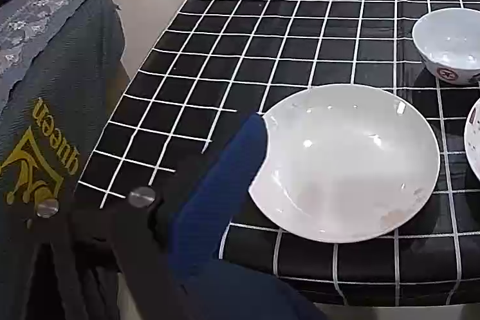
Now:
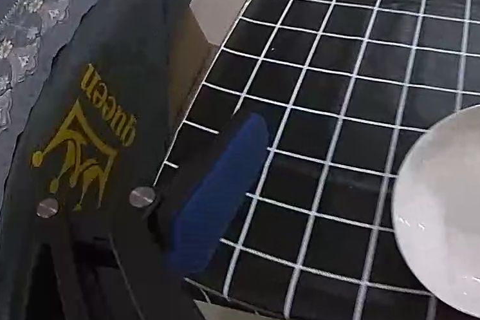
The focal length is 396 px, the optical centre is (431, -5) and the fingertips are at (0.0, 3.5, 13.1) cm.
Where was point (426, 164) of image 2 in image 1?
[278, 135]
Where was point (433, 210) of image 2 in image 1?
[284, 168]
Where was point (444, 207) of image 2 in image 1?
[293, 166]
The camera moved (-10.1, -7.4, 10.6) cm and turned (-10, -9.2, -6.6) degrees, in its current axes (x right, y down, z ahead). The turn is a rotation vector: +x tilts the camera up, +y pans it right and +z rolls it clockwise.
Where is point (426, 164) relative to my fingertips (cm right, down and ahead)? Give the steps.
Same point in image 1: (278, 135)
Lens distortion: large, but it mostly cancels out here
With the camera's turn undone = (278, 135) rotated by (10, 9.2, 6.6) degrees = (342, 43)
Parallax in y = 43 − 164 = -121 px
Pixels from centre = 43 − (-5) = 48 px
Depth = (focal length × move down − pixels from centre × move ahead) ÷ parallax = (396 × (-7.4) − 48 × 10.6) ÷ (-121) = (-2930.4 − 508.8) ÷ (-121) = -3439.2 ÷ (-121) = 28.4 cm
Right of the camera ≈ -0.3 cm
Down from the camera ≈ 13.0 cm
From the fingertips = (right, down, depth) − fingertips = (-0.3, 13.0, 28.4) − (0.0, 3.5, 13.1) = (-0.3, 9.5, 15.3) cm
Would the fingertips close on that exact spot? no
